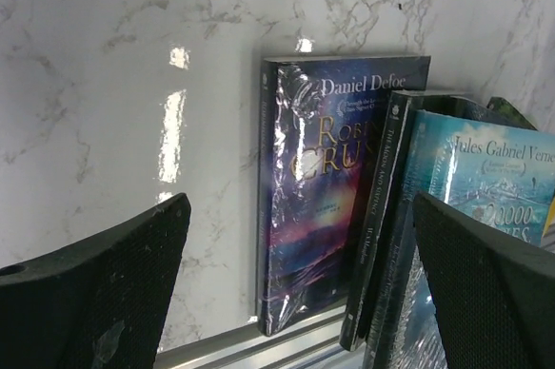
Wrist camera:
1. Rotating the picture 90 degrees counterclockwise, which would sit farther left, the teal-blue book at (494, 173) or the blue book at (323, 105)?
the blue book
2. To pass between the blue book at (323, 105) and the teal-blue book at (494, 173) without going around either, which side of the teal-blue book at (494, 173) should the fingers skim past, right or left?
left
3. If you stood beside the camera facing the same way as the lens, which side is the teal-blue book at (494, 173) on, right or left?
right
